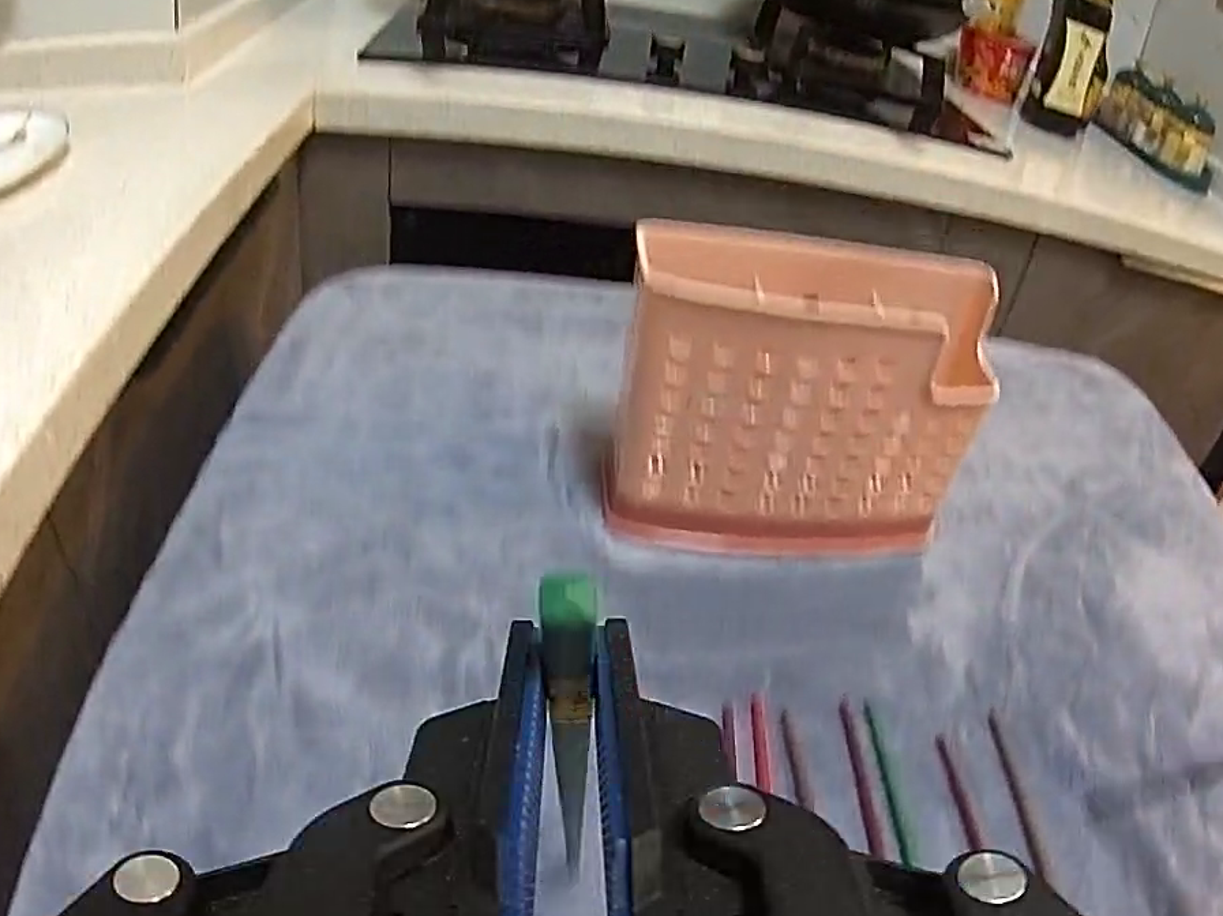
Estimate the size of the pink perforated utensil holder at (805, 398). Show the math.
Real span ≈ 16.1 cm
Opposite edges: (787, 552), (826, 241)
Span in pixels = √((826 − 787)² + (552 − 241)²) = 313 px
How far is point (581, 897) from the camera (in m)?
0.279
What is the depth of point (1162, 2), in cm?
110.8
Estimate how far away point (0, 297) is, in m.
0.414
